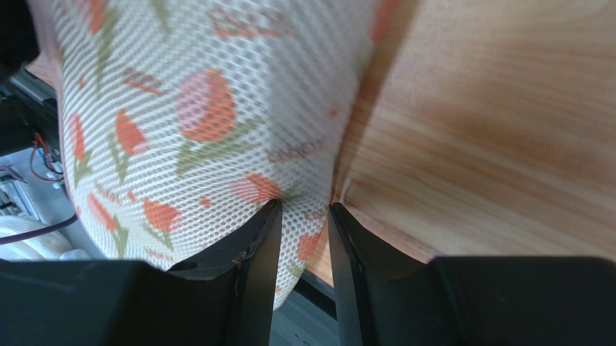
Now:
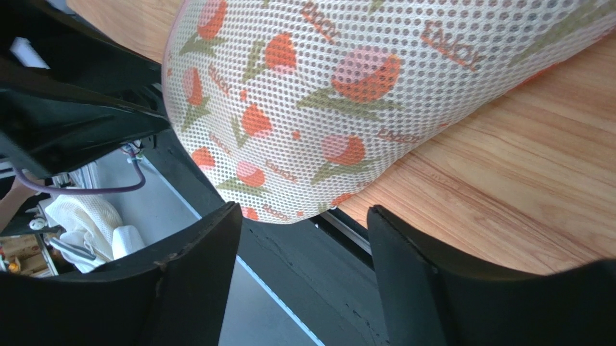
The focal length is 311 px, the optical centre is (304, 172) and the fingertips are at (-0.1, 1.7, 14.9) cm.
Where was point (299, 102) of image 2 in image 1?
[177, 171]
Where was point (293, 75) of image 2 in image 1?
[152, 149]
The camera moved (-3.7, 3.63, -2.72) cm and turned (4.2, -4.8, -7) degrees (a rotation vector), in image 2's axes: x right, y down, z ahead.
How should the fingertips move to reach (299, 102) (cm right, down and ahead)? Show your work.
Same point in image 1: (177, 171)
Lens distortion: small
Without the rotation = (177, 171) rotated by (-4.2, 4.8, 7) degrees = (206, 180)
Disparity in x = 206 − 299 = -93 px
Pixels from centre = 206 − 304 = -98 px
Depth = (focal length × move right − pixels from centre × move ahead) / disparity = (311 × (-3.7) − (-98) × (-2.72)) / (-93) = (-1150.7 − 266.56) / (-93) = -1417.26 / (-93) = 15.2 cm
Right of the camera = (x − centre x) × depth / focal length = (299 − 304) × 15.2 / 311 = -0.2 cm
Down from the camera = (y − centre y) × depth / focal length = (102 − 172) × 15.2 / 311 = -3.4 cm
From the fingertips = (right, down, depth) − fingertips = (-0.2, -3.4, 15.2) − (-0.1, 1.7, 14.9) = (-0.1, -5.1, 0.3) cm
If I closed now, would that point be between the fingertips? no
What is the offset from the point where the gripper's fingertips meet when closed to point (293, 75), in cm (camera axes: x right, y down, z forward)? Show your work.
Same point in image 1: (152, 149)
Lens distortion: small
Without the rotation = (152, 149) rotated by (-4.2, 4.8, 7) degrees = (186, 156)
Disparity in x = 186 − 293 = -107 px
Pixels from centre = 186 − 304 = -118 px
Depth = (focal length × move right − pixels from centre × move ahead) / disparity = (311 × (-3.7) − (-118) × (-2.72)) / (-107) = (-1150.7 − 320.96) / (-107) = -1471.66 / (-107) = 13.8 cm
Right of the camera = (x − centre x) × depth / focal length = (293 − 304) × 13.8 / 311 = -0.5 cm
Down from the camera = (y − centre y) × depth / focal length = (75 − 172) × 13.8 / 311 = -4.3 cm
From the fingertips = (right, down, depth) − fingertips = (-0.5, -4.3, 13.8) − (-0.1, 1.7, 14.9) = (-0.4, -6.0, -1.1) cm
If I closed now, would that point be between the fingertips? no
